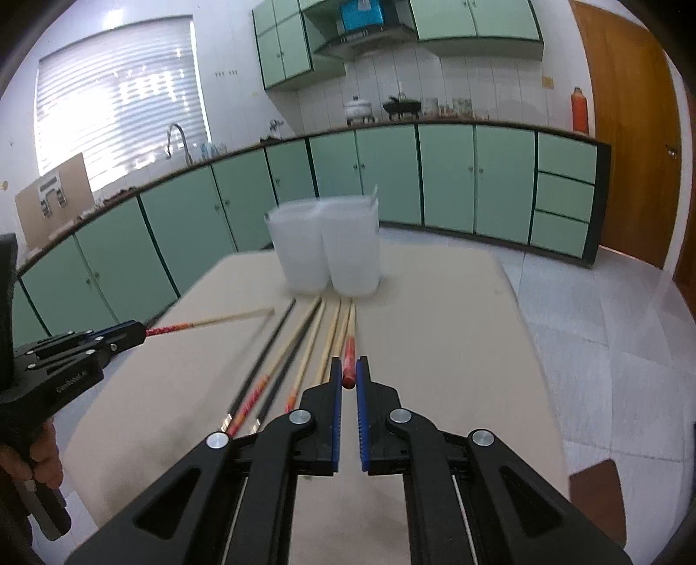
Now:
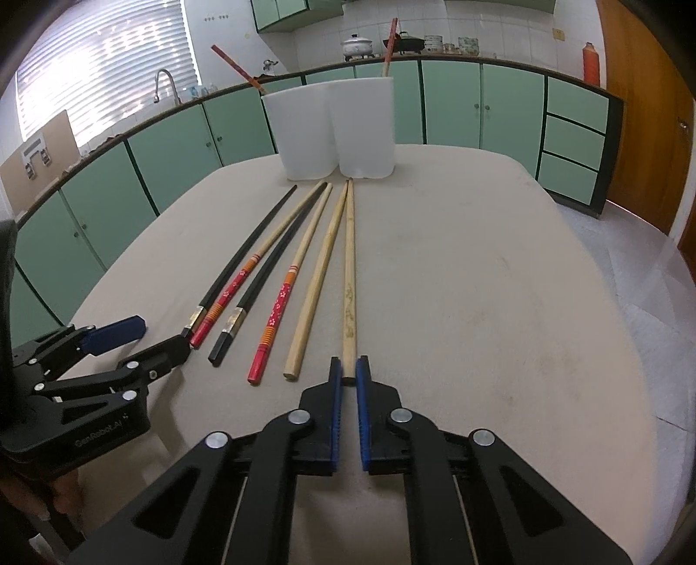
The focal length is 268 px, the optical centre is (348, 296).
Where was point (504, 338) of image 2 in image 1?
hidden
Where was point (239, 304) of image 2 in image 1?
[257, 416]
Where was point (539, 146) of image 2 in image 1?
[531, 204]
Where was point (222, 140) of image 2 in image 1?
[230, 204]
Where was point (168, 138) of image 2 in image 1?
[178, 199]
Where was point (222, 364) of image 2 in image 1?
hidden
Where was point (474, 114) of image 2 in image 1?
[468, 177]
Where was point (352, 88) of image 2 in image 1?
[340, 222]
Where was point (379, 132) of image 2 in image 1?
[365, 259]
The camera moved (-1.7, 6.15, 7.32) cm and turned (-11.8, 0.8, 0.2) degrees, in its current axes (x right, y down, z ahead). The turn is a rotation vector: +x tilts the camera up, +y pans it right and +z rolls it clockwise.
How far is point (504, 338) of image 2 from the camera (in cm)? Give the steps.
Same point in image 1: hidden, so can't triangulate
Depth ~ 12.4 cm
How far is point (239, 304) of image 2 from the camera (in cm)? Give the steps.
Same point in image 1: (257, 416)
Lens distortion: too large to triangulate
Depth ~ 16.6 cm
